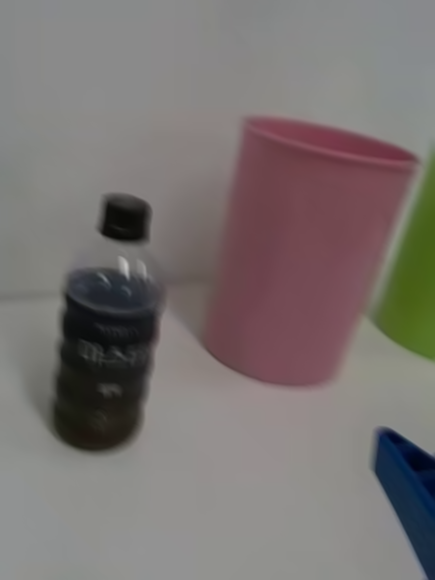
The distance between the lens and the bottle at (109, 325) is 14 inches.
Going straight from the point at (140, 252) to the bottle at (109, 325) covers 2 inches.
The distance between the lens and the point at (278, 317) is 20 inches.
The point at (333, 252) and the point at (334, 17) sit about 13 inches from each other.
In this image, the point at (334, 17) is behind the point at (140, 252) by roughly 11 inches.
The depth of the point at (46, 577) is 12 inches.
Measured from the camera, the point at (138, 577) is 12 inches away.
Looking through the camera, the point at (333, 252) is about 19 inches away.
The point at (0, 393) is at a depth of 17 inches.
